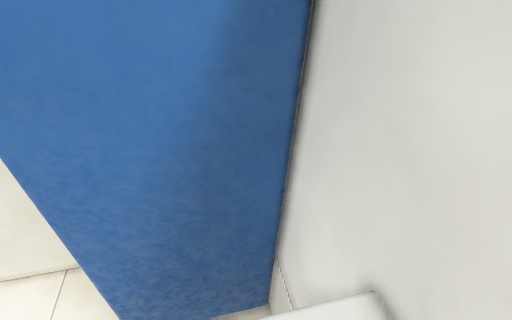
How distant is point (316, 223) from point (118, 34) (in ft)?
1.703

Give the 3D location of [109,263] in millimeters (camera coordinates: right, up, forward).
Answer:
(-429, -303, 770)

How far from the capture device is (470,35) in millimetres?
220

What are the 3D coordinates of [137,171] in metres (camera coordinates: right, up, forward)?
(-0.266, -0.026, 0.592)

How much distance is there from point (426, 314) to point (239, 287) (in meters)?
0.859

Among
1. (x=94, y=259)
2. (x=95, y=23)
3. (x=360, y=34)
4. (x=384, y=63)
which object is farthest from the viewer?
(x=94, y=259)

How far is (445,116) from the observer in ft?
0.825

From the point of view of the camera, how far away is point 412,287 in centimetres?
32.1

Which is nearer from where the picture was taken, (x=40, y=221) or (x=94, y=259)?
(x=94, y=259)

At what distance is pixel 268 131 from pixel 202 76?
19.5 cm

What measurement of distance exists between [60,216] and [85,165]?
0.570 ft

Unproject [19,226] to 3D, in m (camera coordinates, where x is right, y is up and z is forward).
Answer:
(-0.997, -0.280, 1.110)

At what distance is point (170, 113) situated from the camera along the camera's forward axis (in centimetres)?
52.4

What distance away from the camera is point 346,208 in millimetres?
451

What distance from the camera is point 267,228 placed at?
845mm

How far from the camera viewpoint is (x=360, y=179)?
401 millimetres

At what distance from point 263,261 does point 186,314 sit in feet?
1.417

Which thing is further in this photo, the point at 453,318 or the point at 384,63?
the point at 384,63

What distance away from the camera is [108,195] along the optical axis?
0.615 metres

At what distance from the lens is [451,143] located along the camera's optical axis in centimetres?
24.9

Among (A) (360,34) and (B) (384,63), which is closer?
(B) (384,63)

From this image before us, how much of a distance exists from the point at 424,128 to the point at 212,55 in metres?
0.358

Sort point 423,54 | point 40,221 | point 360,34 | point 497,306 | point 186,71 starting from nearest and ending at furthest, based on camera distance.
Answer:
point 497,306 < point 423,54 < point 360,34 < point 186,71 < point 40,221
